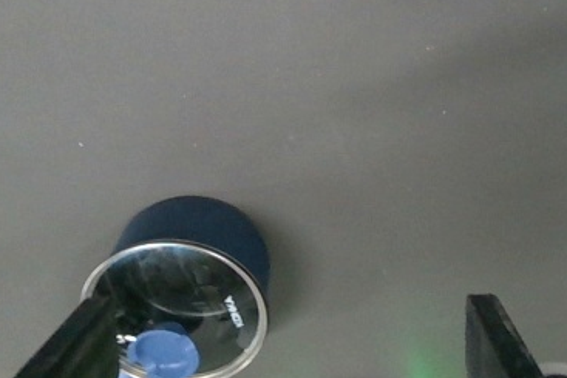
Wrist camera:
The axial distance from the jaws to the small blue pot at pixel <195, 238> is 361 millimeters.
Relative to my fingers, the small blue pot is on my left.
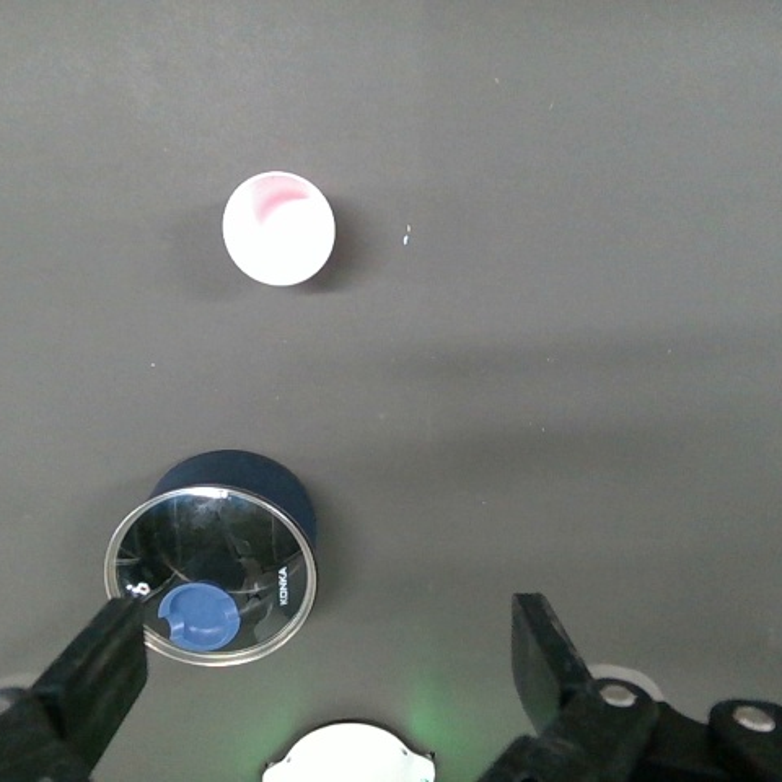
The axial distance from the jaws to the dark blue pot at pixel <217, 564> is 343 millimeters.
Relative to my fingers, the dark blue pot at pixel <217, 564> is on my left.
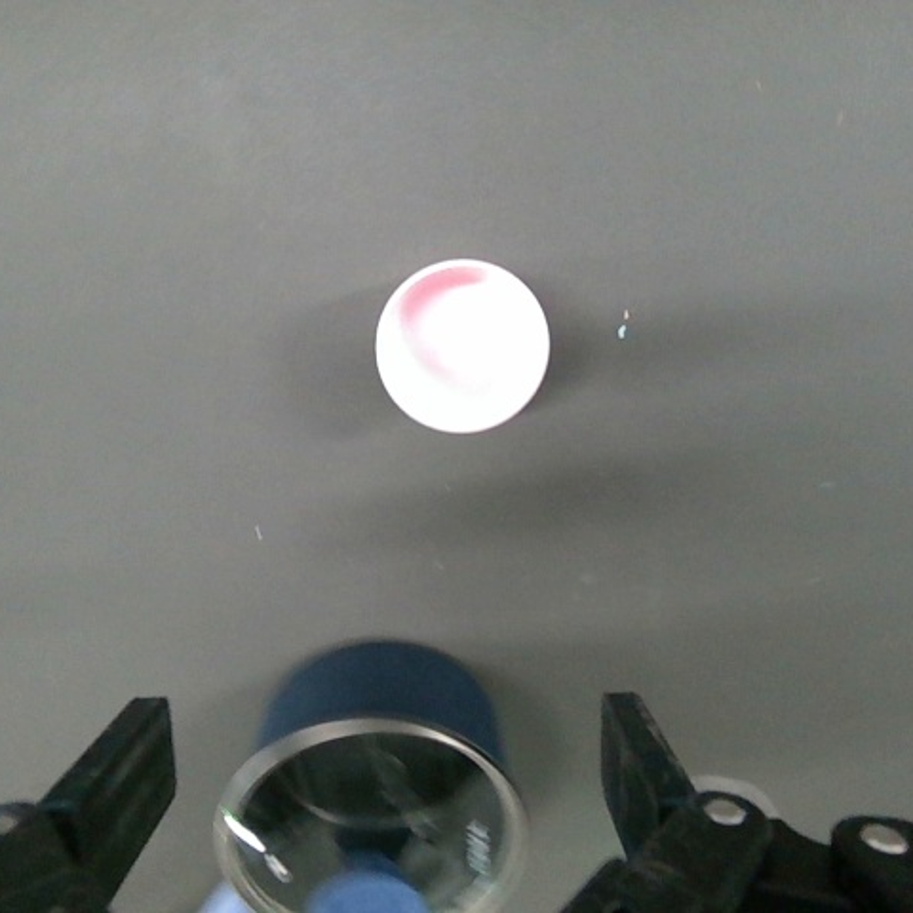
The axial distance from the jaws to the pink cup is 244 millimeters.
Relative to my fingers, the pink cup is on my right.
